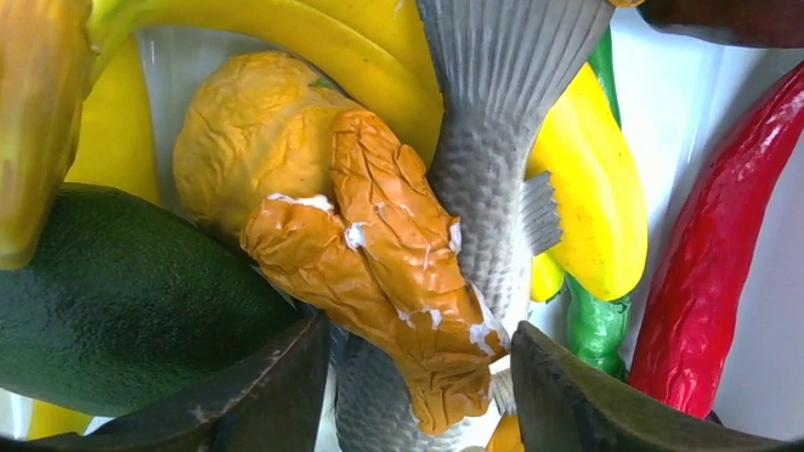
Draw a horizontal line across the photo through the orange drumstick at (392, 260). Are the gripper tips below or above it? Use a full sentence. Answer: In the photo, the gripper tips are below the orange drumstick at (392, 260).
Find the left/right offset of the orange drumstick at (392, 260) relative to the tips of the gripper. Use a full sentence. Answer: To line the gripper up with the orange drumstick at (392, 260), it needs to move 5 millimeters to the left.
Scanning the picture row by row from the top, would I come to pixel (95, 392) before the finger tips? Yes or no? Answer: No.
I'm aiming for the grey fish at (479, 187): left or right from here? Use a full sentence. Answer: To bring the tool in line with the grey fish at (479, 187), nudge it right.
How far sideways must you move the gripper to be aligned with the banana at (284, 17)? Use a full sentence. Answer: In the left-right direction, the banana at (284, 17) is displaced from the claw by 31 millimeters to the left.
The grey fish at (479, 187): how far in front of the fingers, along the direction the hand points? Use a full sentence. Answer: The grey fish at (479, 187) lies ahead of the gripper tips, along the gripper axis, by 21 millimeters.
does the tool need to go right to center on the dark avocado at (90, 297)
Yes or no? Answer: no
